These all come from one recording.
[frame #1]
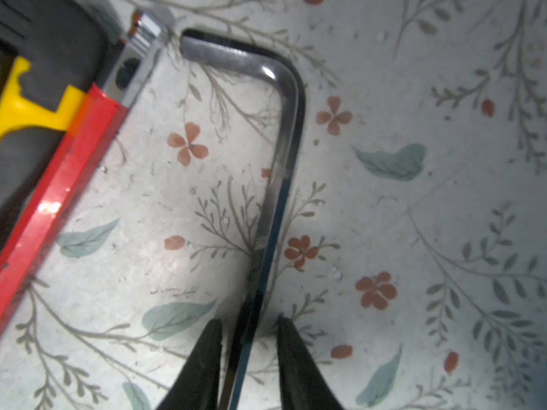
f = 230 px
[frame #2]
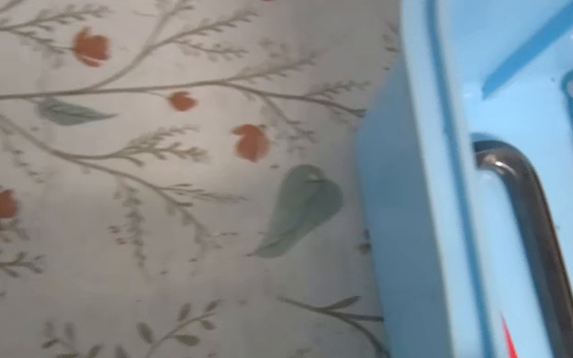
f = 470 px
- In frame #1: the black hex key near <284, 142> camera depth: 0.086m.
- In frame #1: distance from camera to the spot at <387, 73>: 0.087m.
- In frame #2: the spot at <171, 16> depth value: 0.160m.
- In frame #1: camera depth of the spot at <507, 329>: 0.111m.
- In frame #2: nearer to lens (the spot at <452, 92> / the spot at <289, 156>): The spot at <452, 92>.
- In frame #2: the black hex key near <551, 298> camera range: 0.145m.
